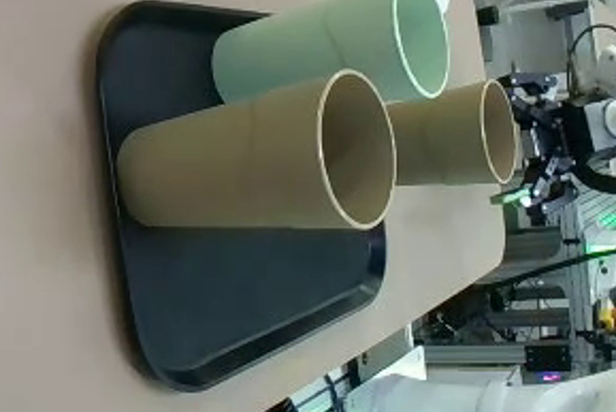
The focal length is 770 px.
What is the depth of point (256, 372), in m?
0.579
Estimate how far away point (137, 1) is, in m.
0.492
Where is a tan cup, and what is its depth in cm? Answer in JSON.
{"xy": [297, 154], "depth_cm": 38.7}
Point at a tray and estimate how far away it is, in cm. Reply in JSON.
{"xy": [216, 302], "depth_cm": 54.8}
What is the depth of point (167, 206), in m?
0.456
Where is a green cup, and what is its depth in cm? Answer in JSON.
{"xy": [382, 30], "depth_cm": 47.7}
